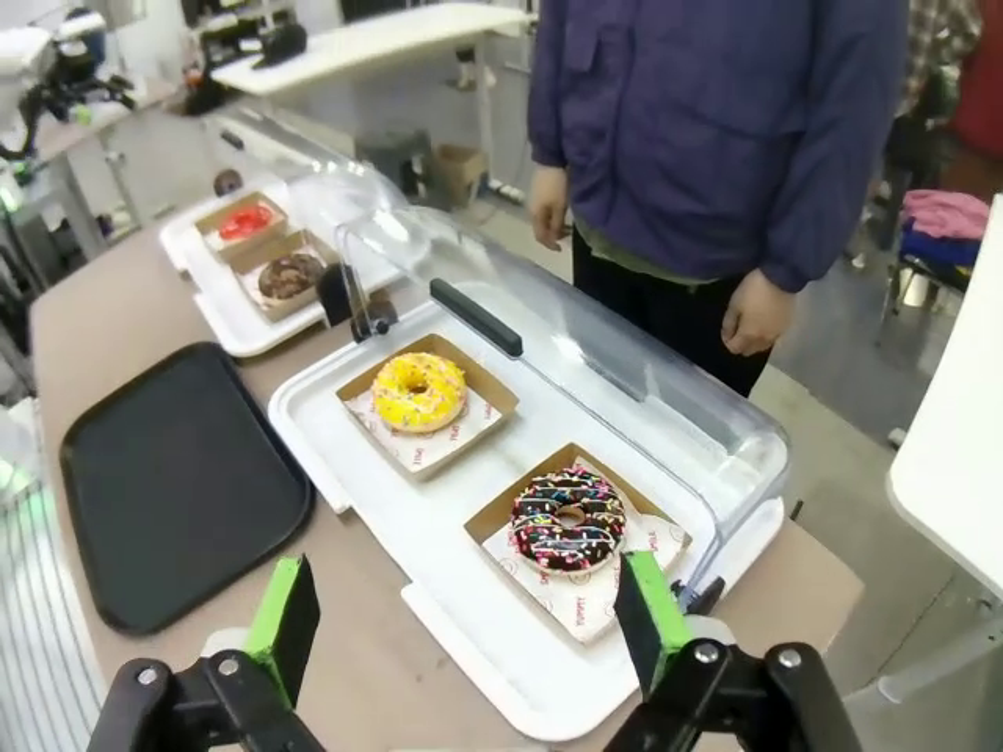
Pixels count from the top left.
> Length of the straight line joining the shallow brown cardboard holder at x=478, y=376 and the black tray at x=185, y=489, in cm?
33.4 centimeters
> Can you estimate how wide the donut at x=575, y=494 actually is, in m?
0.093 meters
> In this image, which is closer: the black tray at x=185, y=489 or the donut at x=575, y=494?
the donut
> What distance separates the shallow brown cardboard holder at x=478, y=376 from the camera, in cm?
57.2 centimeters
